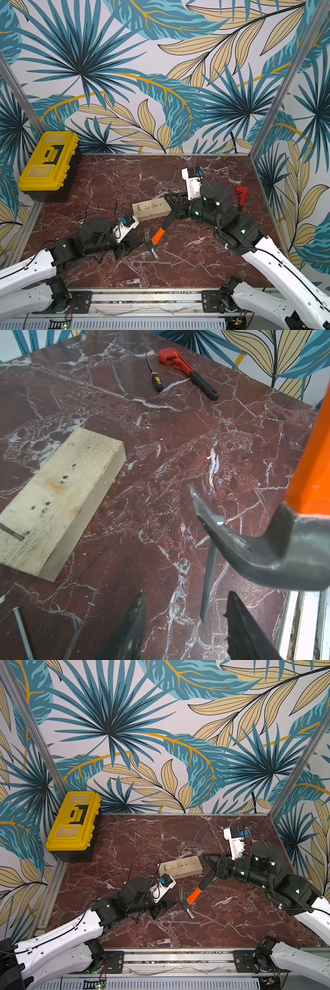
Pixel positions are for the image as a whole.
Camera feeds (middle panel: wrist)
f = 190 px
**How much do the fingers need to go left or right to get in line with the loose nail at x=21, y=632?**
left 17.4 cm

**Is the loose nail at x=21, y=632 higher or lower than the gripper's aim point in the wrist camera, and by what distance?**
down 12.4 cm

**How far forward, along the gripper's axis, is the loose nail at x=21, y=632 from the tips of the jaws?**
about 5.1 cm

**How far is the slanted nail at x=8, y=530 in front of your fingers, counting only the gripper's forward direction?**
about 8.9 cm

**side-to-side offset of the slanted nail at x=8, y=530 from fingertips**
left 17.9 cm

